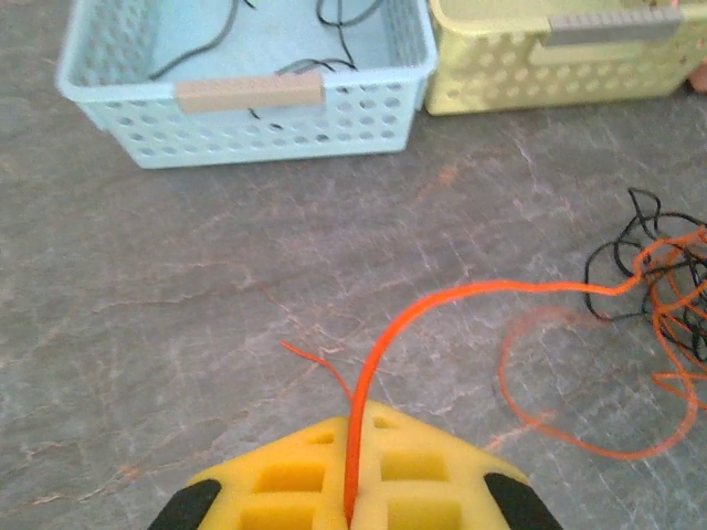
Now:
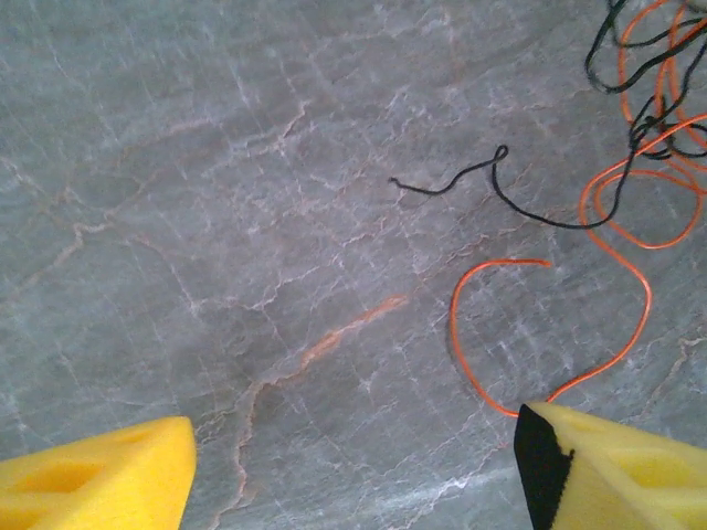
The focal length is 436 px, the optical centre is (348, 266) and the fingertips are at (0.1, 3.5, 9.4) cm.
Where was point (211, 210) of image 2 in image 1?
[406, 340]
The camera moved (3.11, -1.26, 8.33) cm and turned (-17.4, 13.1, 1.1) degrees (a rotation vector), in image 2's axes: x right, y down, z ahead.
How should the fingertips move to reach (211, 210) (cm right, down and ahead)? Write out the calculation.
In image 1: (406, 340)
Lens distortion: small
Corrected for the turn = (406, 340) rotated by (17.4, -13.1, -1.1) degrees = (305, 206)
Shift in x = 305 - 211 = 94 px
Pixels from centre = 305 - 348 = -43 px
Depth = (focal length * move right - pixels from centre * move ahead) / shift = (436 * 3.11 - (-43) * 8.33) / 94 = (1355.96 - (-358.19)) / 94 = 1714.15 / 94 = 18.2 cm
Right of the camera = (x - centre x) * depth / focal length = (211 - 348) * 18.2 / 436 = -5.7 cm
Down from the camera = (y - centre y) * depth / focal length = (210 - 266) * 18.2 / 436 = -2.3 cm
From the fingertips = (right, down, depth) - fingertips = (-5.7, -2.3, 18.2) - (0.1, 3.5, 9.4) = (-5.8, -5.8, 8.8) cm
Is that point where the fingertips would close? no
